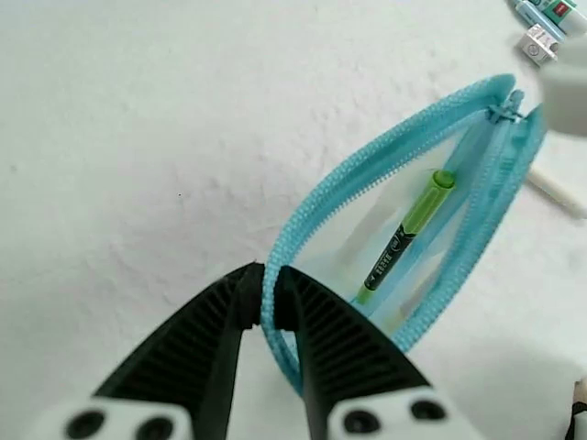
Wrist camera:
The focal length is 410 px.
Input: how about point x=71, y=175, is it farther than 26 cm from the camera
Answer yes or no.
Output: Yes
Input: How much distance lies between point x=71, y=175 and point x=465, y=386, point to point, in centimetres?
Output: 33.4 cm
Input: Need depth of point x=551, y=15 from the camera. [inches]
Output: 12.9 in
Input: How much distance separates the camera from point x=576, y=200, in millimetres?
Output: 297 mm
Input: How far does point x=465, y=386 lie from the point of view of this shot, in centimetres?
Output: 28.6 cm
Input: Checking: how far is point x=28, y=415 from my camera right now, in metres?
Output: 0.301 m
